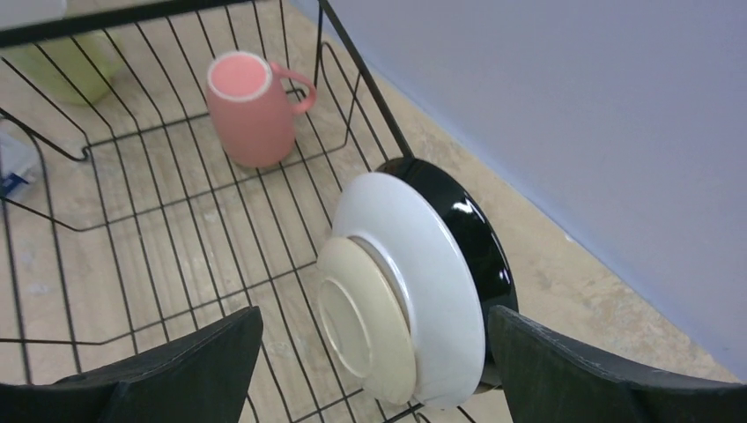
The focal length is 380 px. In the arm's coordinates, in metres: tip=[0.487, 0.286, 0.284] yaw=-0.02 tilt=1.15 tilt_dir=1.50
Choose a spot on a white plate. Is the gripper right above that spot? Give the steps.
White plate: at (385, 215)
Going straight down, the gripper lands at: (346, 350)
Offset right in the image ≈ 0.020 m
Offset up in the image ≈ 0.084 m
Image right, in the arm's axes = (cos(yaw), sin(yaw)) = (cos(-0.02), sin(-0.02)) = (1.000, -0.020)
Image up, in the arm's axes = (-sin(yaw), cos(yaw)) = (0.020, 1.000)
Move = offset right × image right + offset up × image up = 0.020 × (1.000, -0.020) + 0.084 × (0.020, 1.000) = (0.022, 0.084) m
Target = tip + move = (0.487, 0.286) + (0.022, 0.084) = (0.509, 0.370) m
Length of the move = √(0.022² + 0.084²) = 0.087 m
Lined up (within 0.02 m)? 0.087 ≥ 0.02, so no
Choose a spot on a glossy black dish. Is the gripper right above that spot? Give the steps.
Glossy black dish: at (437, 187)
Going straight down, the gripper lands at: (346, 350)
Offset right in the image ≈ 0.053 m
Offset up in the image ≈ 0.097 m
Image right, in the arm's axes = (cos(yaw), sin(yaw)) = (cos(-0.02), sin(-0.02)) = (1.000, -0.020)
Image up, in the arm's axes = (-sin(yaw), cos(yaw)) = (0.020, 1.000)
Move = offset right × image right + offset up × image up = 0.053 × (1.000, -0.020) + 0.097 × (0.020, 1.000) = (0.055, 0.096) m
Target = tip + move = (0.487, 0.286) + (0.055, 0.096) = (0.542, 0.382) m
Length of the move = √(0.055² + 0.096²) = 0.111 m
Lined up (within 0.02 m)? 0.111 ≥ 0.02, so no
